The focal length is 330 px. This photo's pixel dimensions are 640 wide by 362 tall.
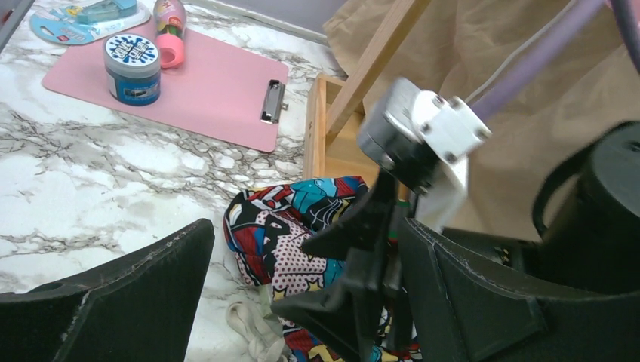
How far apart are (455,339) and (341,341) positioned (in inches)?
5.54

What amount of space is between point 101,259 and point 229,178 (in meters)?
0.176

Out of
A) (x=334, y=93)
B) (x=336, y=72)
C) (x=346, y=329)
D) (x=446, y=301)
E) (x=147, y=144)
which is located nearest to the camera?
(x=446, y=301)

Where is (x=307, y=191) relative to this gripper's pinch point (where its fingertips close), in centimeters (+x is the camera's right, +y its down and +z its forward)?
(-1.3, -1.0, 27.1)

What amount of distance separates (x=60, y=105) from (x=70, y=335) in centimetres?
47.0

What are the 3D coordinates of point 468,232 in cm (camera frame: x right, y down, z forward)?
(8.3, 2.7, 18.5)

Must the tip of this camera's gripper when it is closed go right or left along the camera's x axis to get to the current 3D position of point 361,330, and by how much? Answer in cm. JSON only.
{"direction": "right", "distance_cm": 2.8}

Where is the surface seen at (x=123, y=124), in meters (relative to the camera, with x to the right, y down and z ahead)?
(-0.267, -0.081, 0.432)

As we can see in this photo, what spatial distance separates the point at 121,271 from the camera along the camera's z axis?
0.279ft

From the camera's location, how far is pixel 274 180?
0.480 meters

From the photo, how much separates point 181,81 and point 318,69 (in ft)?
0.883

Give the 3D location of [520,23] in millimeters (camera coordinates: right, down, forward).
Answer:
(246, -203, 403)

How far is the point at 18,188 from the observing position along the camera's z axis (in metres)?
0.347

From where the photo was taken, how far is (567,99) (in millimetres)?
363

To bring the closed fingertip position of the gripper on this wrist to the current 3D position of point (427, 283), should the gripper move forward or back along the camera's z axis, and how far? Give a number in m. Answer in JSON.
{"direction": "back", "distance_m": 0.038}

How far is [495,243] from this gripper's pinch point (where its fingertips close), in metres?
0.105

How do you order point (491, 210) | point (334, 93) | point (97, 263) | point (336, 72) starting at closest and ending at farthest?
1. point (97, 263)
2. point (491, 210)
3. point (334, 93)
4. point (336, 72)

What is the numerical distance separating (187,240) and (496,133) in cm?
44.7

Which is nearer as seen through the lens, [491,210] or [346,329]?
[346,329]

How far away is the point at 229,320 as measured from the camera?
363 mm

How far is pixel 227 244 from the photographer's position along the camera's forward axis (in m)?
0.405

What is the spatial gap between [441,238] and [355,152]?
0.460 m

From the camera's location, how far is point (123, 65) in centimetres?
39.6

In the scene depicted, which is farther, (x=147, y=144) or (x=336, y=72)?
(x=336, y=72)

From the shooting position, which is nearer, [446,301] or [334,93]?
[446,301]

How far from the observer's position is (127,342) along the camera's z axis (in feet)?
0.265

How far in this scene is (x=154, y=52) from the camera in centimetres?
42.1
